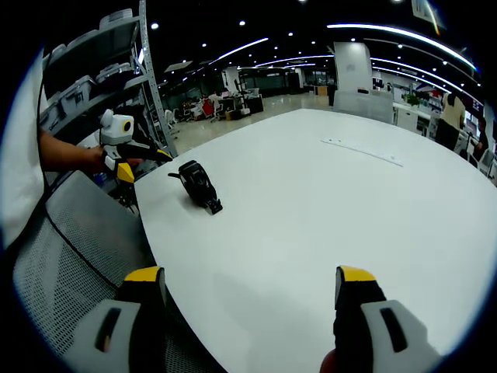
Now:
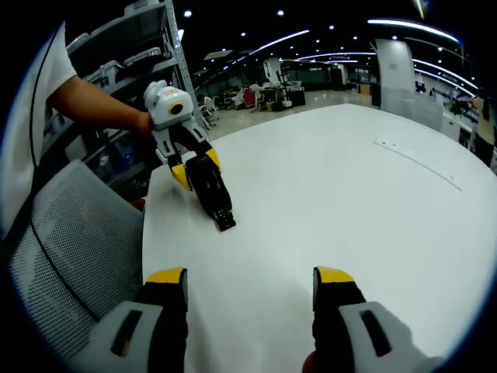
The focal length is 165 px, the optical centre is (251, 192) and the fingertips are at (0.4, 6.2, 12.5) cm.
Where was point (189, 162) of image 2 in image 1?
[184, 168]
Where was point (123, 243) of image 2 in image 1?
[129, 242]
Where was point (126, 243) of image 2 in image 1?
[132, 243]
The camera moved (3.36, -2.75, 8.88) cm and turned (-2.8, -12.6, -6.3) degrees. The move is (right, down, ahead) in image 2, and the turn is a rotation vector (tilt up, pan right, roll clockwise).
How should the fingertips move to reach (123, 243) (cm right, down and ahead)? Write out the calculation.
Same point in image 1: (129, 242)
Lens distortion: too large to triangulate
Depth ~ 20.7 cm
Right of the camera ~ -21.9 cm
Down from the camera ~ 8.7 cm
Offset = (right, down, depth) - fingertips = (-21.9, 8.7, 20.7) - (0.4, 6.2, 12.5) = (-22.3, 2.5, 8.2) cm
Between the fingers? no
